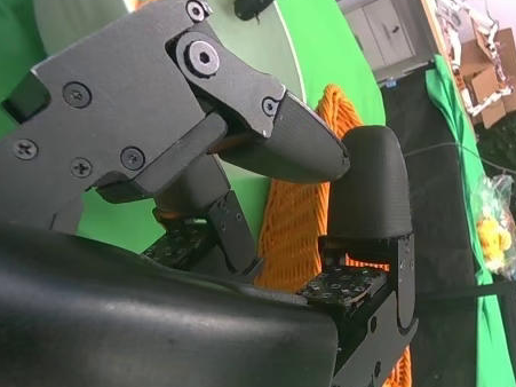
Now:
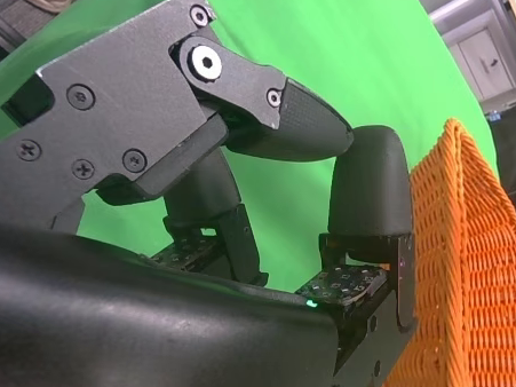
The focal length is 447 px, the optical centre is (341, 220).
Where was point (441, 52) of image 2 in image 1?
[335, 17]
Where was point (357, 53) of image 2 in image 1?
hidden
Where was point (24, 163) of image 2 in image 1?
on the gripper
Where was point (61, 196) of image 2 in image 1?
on the gripper
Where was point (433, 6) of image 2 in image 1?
out of view
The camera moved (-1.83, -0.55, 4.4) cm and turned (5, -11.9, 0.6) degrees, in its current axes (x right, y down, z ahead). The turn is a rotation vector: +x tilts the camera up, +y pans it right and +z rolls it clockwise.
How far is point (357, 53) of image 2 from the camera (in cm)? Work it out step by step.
Match in image 1: hidden, so can't triangulate
Depth: about 48.5 cm
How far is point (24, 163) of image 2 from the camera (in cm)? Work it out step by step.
Match in image 1: it moves with the camera, so can't triangulate
Depth: about 7.4 cm
